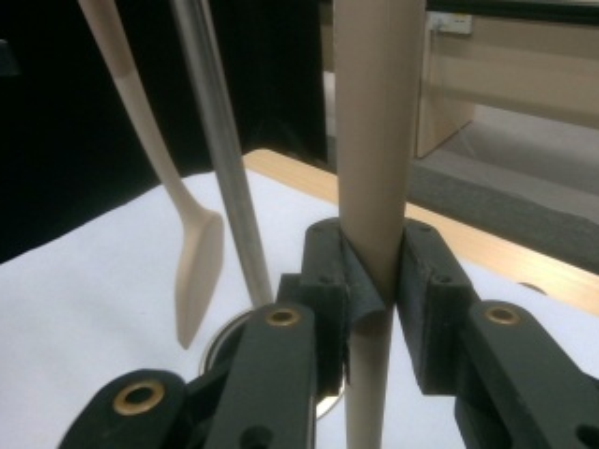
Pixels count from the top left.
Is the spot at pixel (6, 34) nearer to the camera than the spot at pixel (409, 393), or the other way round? The spot at pixel (409, 393)
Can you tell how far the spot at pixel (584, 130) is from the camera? 201.0 cm
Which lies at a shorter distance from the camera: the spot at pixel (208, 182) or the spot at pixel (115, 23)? The spot at pixel (115, 23)
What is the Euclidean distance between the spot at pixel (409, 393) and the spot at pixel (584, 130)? 226.1 cm
